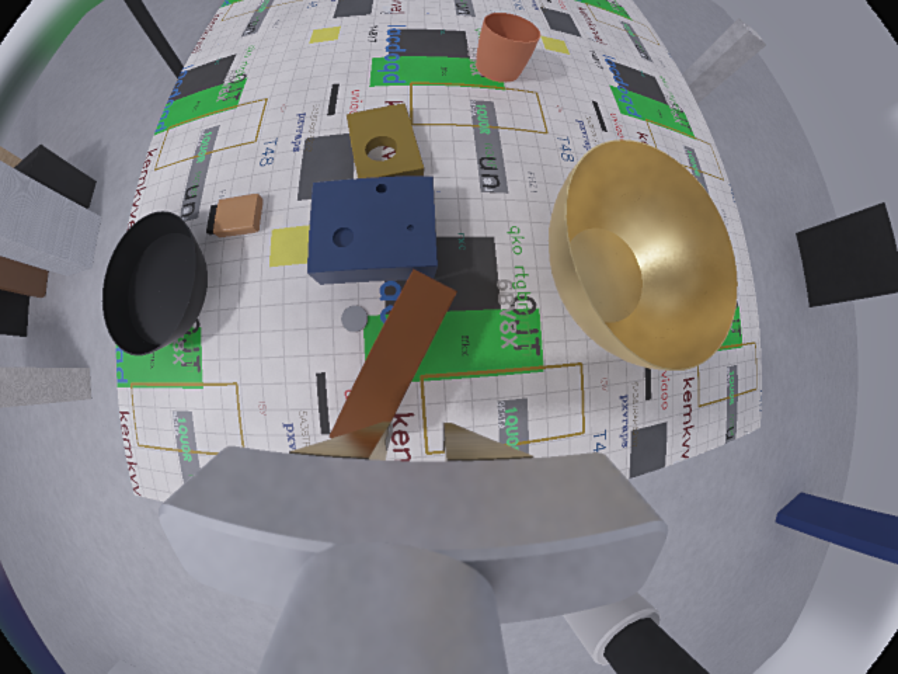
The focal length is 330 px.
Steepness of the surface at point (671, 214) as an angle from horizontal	67 deg
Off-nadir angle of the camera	8 deg
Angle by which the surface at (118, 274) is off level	72 deg
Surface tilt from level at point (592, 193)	58 deg
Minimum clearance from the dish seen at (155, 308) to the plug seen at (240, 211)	1 cm
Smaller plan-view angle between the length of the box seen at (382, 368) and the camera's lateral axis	63 deg
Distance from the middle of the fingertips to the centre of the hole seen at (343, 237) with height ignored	12 cm
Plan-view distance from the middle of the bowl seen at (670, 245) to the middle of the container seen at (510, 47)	24 cm
